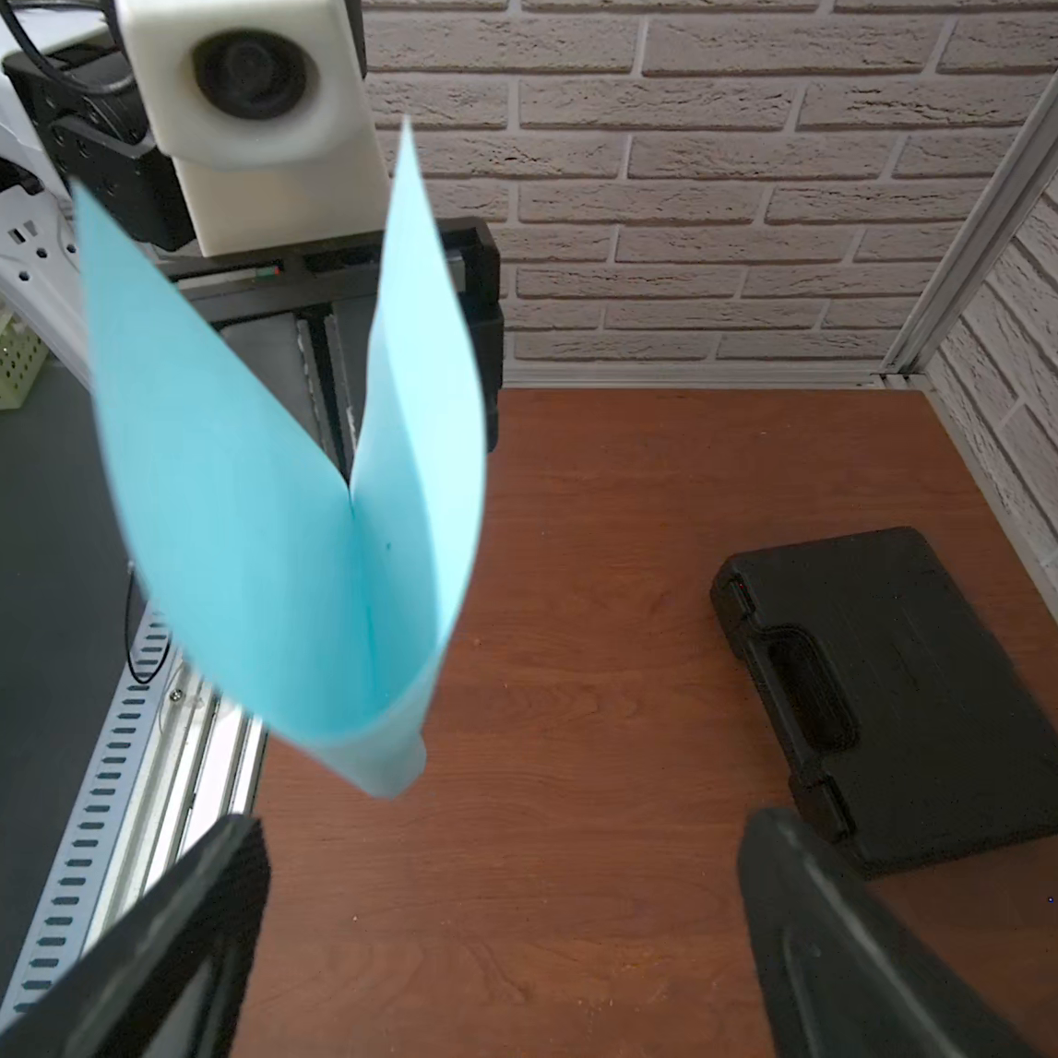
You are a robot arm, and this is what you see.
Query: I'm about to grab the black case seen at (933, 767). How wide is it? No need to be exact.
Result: 190 millimetres
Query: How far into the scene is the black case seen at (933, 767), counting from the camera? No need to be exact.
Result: 432 millimetres
